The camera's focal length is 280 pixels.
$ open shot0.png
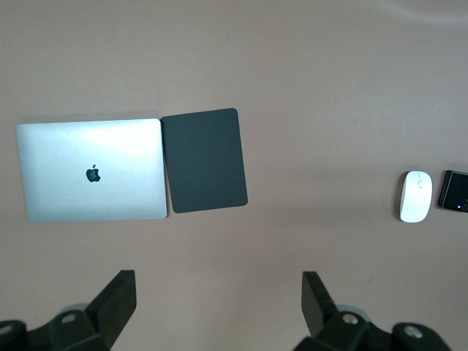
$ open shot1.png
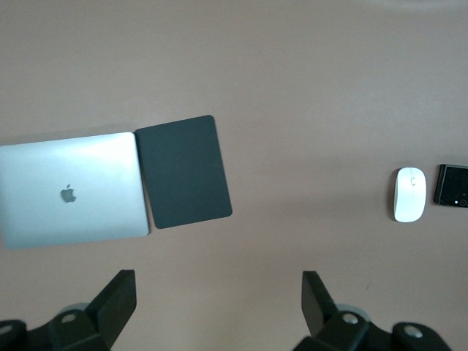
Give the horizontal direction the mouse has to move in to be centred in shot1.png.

Left.

